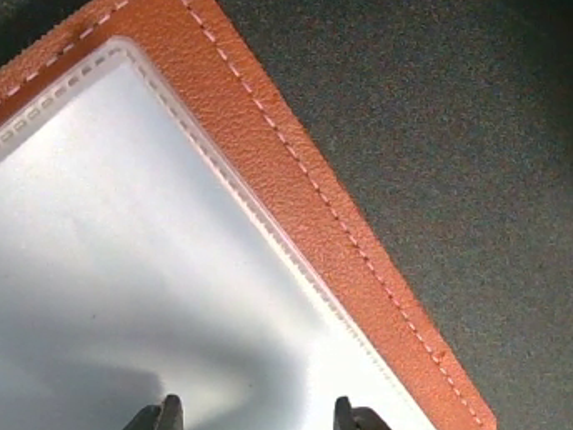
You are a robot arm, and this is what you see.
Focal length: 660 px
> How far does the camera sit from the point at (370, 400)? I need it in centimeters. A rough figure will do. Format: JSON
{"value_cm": 11}
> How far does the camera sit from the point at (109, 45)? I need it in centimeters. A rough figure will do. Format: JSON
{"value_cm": 8}
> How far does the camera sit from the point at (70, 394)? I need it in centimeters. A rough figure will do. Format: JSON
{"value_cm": 9}
